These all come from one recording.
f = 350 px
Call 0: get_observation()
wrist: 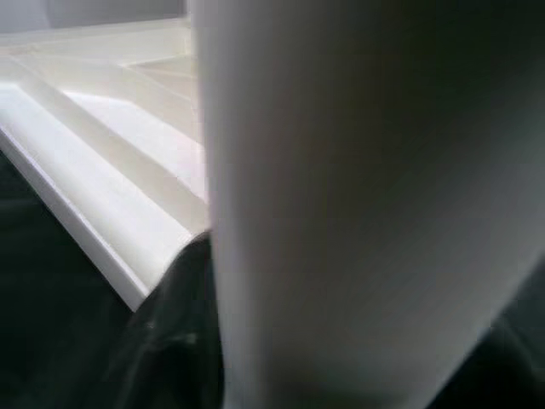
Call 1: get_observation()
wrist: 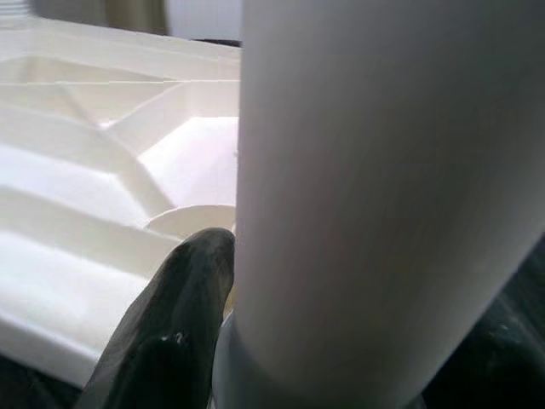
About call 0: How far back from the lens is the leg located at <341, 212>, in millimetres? It's about 69 mm away.
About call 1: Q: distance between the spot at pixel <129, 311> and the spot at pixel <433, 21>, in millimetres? It comes to 68 mm.
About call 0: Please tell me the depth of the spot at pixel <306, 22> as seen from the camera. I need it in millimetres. Roughly 70 mm.
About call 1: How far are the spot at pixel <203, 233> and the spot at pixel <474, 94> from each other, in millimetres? roughly 63 mm
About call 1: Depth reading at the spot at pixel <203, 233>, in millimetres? 84 mm, roughly.
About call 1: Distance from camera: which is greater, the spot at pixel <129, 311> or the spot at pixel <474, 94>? The spot at pixel <129, 311>, I'd say.
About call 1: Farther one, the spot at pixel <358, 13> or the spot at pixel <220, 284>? The spot at pixel <220, 284> is the more distant one.
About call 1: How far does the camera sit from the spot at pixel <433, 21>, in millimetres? Depth: 38 mm.
